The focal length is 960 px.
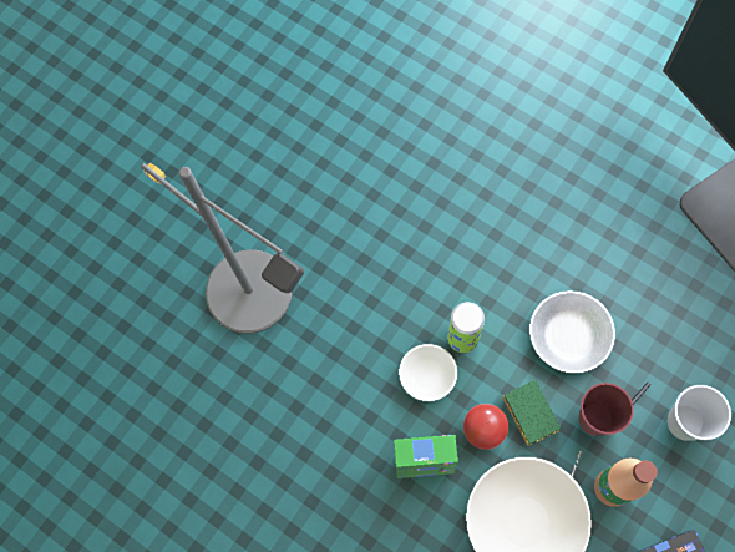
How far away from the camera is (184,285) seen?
169.7 cm

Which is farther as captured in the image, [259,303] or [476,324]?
[259,303]

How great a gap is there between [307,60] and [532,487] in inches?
34.91

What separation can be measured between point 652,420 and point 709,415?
9.0 cm

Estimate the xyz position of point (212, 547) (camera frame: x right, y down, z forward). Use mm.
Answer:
(-252, 441, 1556)

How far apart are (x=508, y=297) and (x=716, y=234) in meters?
0.38

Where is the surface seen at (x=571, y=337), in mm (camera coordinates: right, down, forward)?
(347, 104, 1635)

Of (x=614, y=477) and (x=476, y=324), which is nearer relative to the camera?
(x=614, y=477)

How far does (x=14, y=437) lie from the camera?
1.63 m

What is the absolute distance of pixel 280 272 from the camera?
1.26m

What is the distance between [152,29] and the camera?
1.86m

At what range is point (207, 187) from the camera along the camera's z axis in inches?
69.04

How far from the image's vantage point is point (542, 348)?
5.313ft

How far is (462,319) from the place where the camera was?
1.52m

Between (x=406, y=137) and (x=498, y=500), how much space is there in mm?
668

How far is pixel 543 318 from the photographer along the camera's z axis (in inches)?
64.48

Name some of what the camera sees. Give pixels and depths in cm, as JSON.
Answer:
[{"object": "bowl", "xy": [572, 332], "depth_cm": 163.8}, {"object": "sponge", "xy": [531, 413], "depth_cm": 157.5}, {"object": "cup", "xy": [699, 414], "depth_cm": 158.6}]
